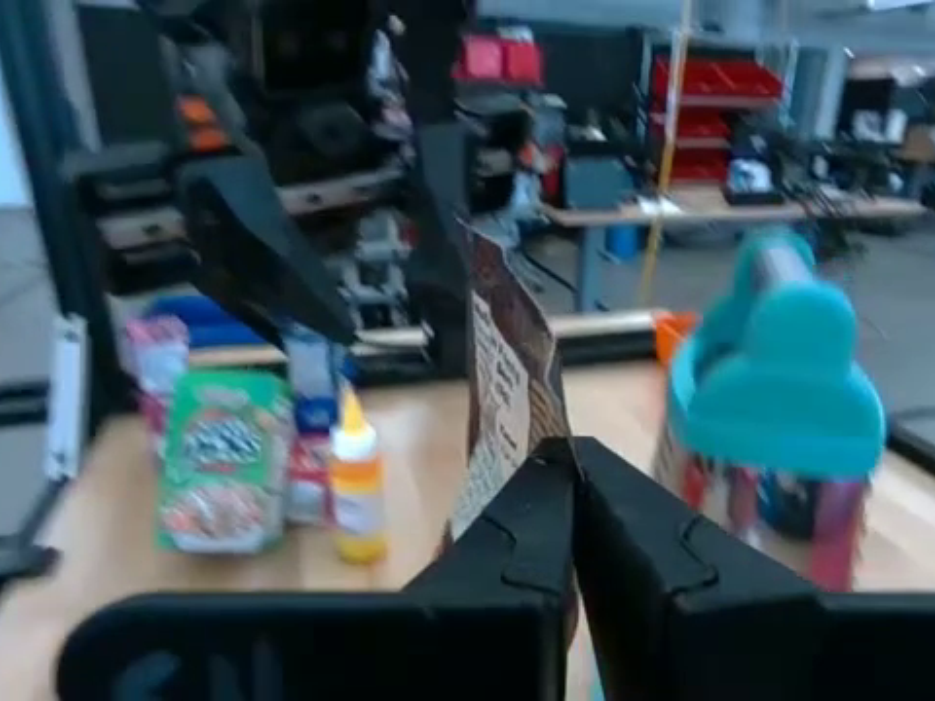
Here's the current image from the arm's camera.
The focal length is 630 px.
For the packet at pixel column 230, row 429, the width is 3.1 inches.
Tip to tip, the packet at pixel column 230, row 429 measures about 4.7 inches.
